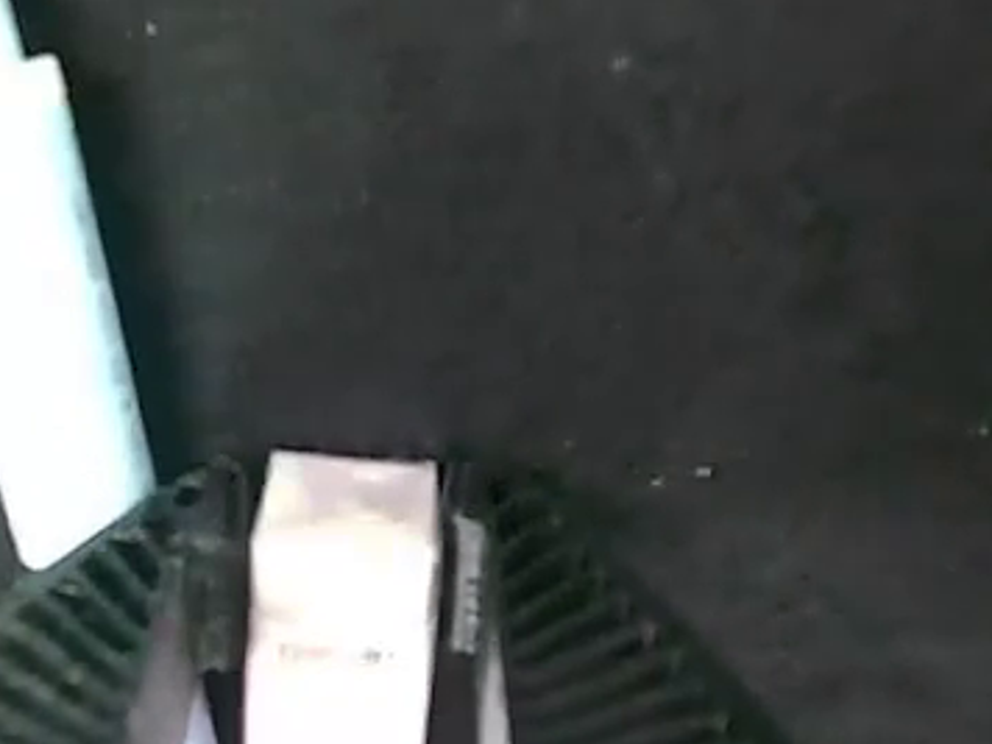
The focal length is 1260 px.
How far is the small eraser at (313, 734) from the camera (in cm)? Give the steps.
Actual span ≈ 1.8 cm
Endpoints: (239, 729), (426, 742)
Apparent span = sqrt((426 - 239)^2 + (742 - 729)^2) = 187 px
Depth = focal length * actual span / apparent span = 1260 * 1.8 / 187 = 12.1 cm
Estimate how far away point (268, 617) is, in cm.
11.6
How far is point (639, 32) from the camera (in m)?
0.102
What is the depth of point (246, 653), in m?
0.120
